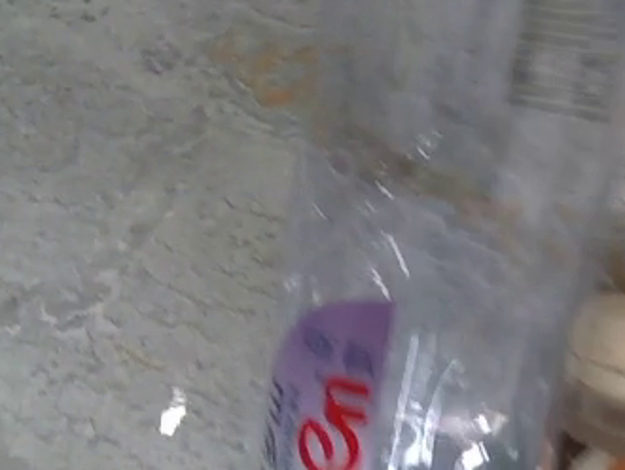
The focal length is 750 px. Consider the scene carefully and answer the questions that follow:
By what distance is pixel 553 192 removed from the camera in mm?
154

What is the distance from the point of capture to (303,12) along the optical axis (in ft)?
0.50

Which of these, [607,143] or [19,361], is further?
[19,361]

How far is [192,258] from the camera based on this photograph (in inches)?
6.45

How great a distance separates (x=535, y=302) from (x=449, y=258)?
0.02 meters

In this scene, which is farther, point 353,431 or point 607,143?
point 607,143

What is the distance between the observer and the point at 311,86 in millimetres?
155

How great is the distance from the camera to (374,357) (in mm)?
111

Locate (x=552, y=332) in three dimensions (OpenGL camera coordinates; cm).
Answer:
(5.3, -2.2, -15.9)

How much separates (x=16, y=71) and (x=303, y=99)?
5.7cm

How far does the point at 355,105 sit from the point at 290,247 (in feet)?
0.11

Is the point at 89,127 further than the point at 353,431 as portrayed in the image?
Yes

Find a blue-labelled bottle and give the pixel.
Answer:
[381,450]

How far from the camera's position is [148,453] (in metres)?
0.17

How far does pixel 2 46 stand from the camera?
15.9 centimetres

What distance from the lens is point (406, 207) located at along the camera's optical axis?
15.8 cm

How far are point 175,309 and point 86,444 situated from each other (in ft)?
0.13

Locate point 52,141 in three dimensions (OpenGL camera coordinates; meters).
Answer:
(-0.052, 0.019, -0.162)
